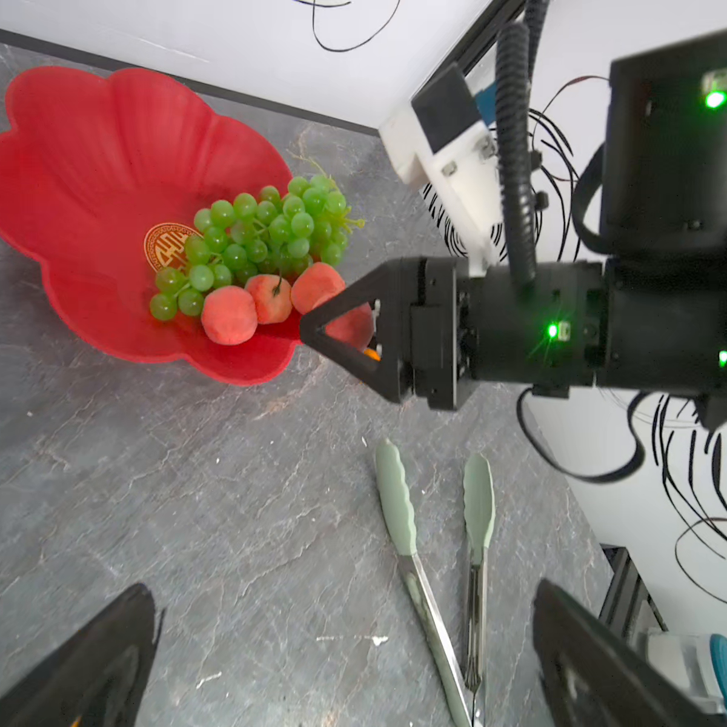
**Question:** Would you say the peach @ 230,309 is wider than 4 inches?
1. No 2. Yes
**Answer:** 1

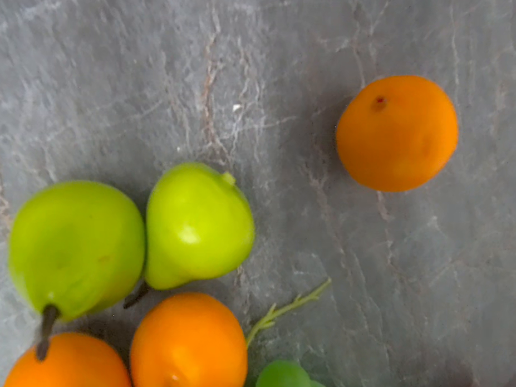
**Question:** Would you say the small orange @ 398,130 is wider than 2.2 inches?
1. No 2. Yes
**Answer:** 1

